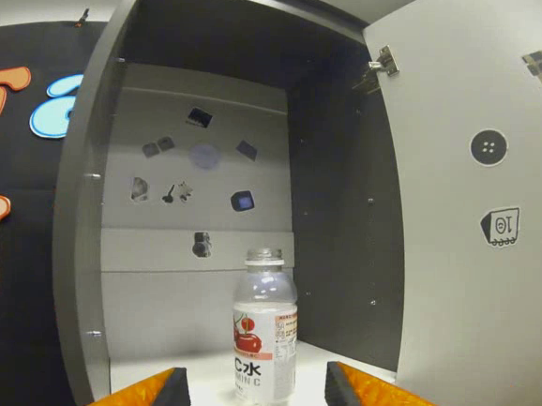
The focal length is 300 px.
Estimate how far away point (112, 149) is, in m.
0.46
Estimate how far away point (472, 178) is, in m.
0.25
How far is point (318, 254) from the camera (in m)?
0.51
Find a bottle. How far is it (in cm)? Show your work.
Location: (265, 293)
Edge pixels: (233, 331), (296, 331)
Size in pixels = 296 - 233 = 63 px
Real size ≈ 6.0 cm
Distance from the camera = focal length * real size / size in pixels = 300 * 6.0 / 63 = 28.6 cm
